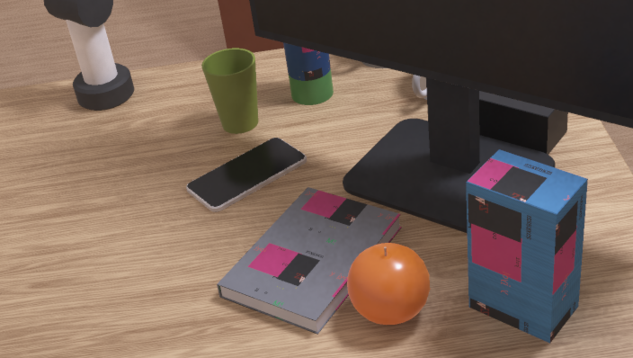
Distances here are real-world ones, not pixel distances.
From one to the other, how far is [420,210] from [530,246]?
0.240m

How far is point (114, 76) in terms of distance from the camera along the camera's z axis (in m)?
1.370

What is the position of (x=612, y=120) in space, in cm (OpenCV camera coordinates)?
(30.3, -5.9, 96.6)

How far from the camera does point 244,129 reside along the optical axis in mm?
1278

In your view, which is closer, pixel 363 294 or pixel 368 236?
pixel 363 294

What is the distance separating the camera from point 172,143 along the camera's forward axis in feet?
4.202

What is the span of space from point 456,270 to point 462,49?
239 millimetres

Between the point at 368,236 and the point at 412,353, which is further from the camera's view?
the point at 368,236

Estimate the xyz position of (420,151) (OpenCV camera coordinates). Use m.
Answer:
(0.130, -0.034, 1.184)

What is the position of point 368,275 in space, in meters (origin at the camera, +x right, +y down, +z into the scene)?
(0.051, 0.095, 0.928)

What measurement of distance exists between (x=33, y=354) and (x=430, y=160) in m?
0.514

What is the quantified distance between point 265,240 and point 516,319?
0.967ft

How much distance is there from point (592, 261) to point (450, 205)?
172 millimetres

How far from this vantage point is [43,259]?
1.115 metres

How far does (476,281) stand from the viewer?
943 mm

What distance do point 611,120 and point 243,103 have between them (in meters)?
0.491

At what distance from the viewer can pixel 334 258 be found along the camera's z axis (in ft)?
3.372

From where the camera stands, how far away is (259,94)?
1.355 metres

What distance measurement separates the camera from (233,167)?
120.5cm

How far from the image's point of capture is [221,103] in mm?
1250
